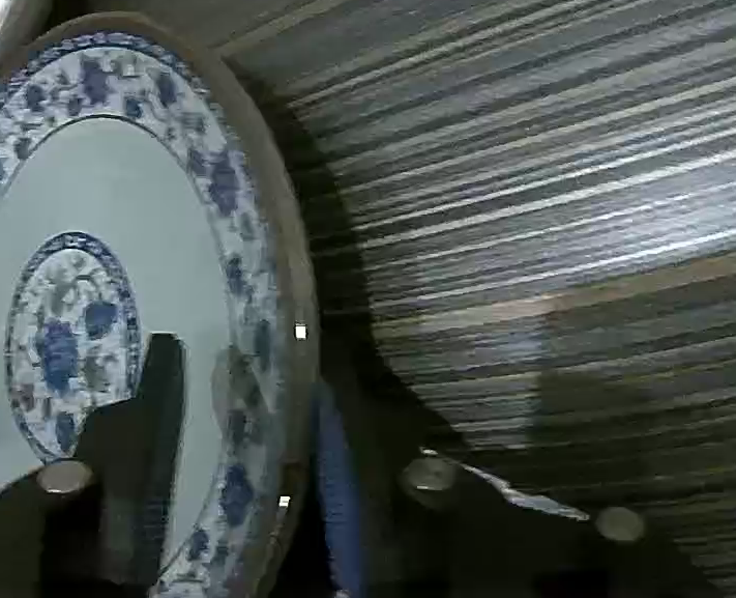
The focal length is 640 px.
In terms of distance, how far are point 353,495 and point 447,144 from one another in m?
0.074

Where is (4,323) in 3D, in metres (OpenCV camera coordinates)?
(-0.120, 0.012, 0.190)

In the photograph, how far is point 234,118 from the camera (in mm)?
121

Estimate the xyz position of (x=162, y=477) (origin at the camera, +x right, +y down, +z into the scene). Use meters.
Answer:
(-0.028, 0.026, 0.084)

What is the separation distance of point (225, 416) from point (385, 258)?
0.047 meters

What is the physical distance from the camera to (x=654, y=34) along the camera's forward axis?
0.341 ft

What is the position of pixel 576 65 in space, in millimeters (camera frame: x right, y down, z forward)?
(41, -42, 112)

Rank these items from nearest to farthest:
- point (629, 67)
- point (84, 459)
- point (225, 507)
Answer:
point (84, 459), point (629, 67), point (225, 507)

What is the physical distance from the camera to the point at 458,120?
0.124 meters

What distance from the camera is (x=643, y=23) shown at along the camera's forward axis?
0.105m

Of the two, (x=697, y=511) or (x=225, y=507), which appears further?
(x=225, y=507)

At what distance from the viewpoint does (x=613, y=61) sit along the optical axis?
10.8 cm

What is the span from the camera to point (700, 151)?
10.0 centimetres

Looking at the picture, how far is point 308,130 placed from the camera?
0.143m

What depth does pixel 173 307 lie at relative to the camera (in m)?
0.146

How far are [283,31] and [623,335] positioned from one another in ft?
0.351

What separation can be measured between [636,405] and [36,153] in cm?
18.3

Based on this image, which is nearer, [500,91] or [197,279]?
[500,91]

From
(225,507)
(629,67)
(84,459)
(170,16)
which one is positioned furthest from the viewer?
(170,16)

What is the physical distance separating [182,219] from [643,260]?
10.1 cm

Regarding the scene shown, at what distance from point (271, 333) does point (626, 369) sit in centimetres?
6.5

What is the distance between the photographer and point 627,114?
0.351 ft
